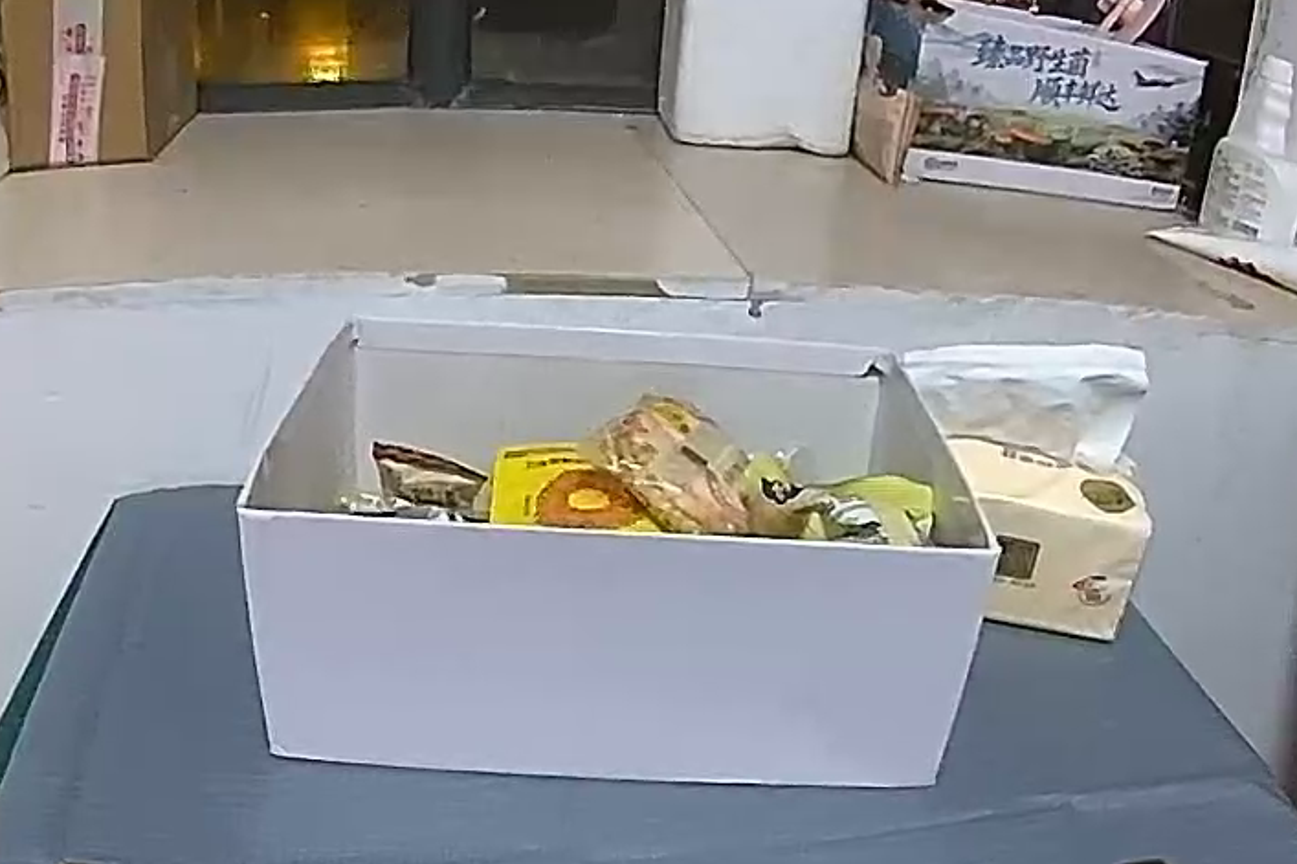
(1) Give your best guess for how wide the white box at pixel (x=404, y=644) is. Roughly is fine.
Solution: About 279 mm.
